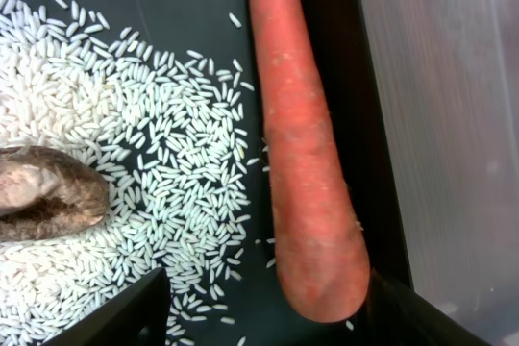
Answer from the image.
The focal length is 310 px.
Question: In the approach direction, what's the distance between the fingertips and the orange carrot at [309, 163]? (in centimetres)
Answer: 4

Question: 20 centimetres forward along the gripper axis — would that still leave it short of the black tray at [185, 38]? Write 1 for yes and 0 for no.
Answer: 0

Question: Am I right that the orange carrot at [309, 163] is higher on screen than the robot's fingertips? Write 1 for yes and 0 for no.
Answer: 1

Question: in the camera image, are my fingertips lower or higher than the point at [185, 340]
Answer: higher

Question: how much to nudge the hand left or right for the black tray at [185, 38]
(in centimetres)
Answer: left 3

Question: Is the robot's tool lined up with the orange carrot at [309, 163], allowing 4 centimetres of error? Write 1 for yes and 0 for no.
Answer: 1

